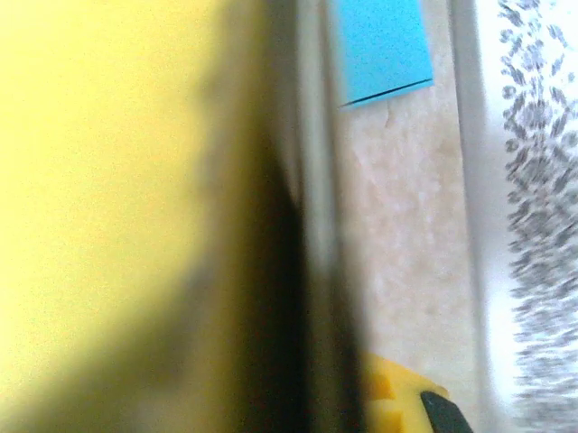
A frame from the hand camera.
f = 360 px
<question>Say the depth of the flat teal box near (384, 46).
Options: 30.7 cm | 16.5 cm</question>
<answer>30.7 cm</answer>
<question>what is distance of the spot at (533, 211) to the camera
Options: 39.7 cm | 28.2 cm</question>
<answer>39.7 cm</answer>
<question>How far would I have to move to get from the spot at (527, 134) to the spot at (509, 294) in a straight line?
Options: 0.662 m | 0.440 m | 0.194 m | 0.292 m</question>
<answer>0.194 m</answer>
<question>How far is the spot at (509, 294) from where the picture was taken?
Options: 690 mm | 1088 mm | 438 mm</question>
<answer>438 mm</answer>
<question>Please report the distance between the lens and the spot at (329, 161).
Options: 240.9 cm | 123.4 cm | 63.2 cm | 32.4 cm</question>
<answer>32.4 cm</answer>
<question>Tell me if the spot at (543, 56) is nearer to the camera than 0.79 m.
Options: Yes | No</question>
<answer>Yes</answer>
